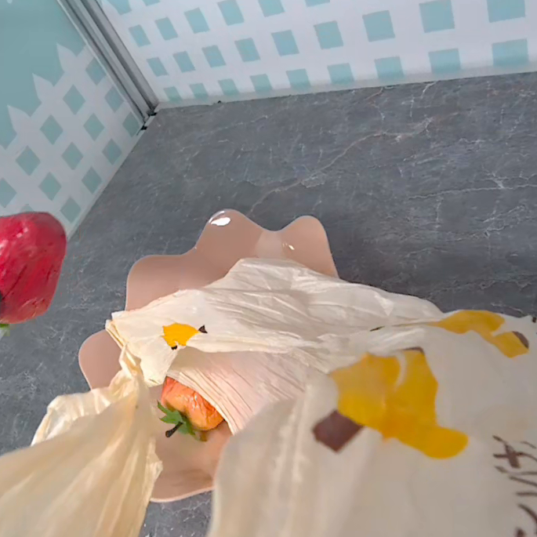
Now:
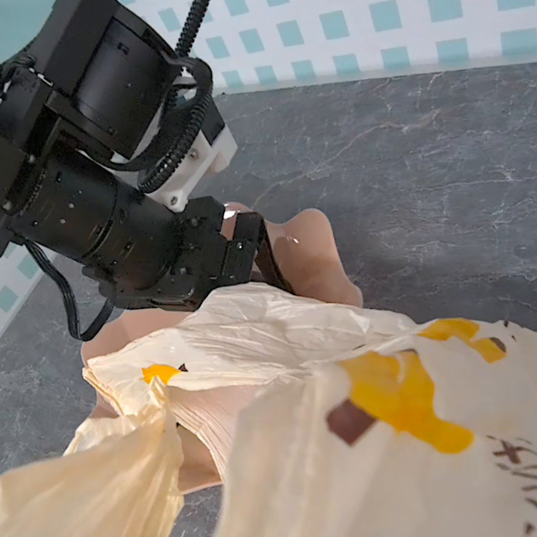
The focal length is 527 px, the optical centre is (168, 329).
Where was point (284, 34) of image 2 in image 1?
[280, 44]
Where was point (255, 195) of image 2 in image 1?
[251, 202]
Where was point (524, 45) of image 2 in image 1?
[514, 56]
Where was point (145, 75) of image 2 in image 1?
moved
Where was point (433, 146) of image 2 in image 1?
[426, 155]
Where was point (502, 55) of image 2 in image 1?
[493, 65]
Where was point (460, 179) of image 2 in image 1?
[453, 187]
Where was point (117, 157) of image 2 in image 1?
moved
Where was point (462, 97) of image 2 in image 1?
[454, 106]
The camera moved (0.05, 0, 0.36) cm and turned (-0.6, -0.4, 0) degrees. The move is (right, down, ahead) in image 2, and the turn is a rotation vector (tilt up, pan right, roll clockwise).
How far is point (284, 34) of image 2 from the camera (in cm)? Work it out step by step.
In image 1: (280, 44)
Lens distortion: small, but non-square pixels can throw off triangulation
Depth: about 63.9 cm
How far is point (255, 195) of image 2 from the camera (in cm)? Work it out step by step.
In image 1: (251, 202)
Lens distortion: small, but non-square pixels can throw off triangulation
Depth: about 57.3 cm
